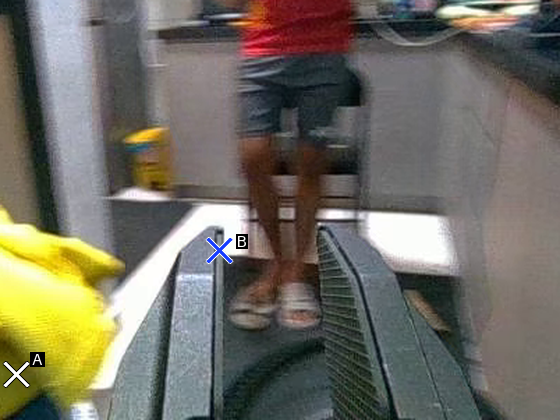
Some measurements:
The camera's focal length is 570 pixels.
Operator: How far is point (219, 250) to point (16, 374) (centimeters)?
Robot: 24.4cm
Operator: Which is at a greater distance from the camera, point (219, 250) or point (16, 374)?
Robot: Point (16, 374)
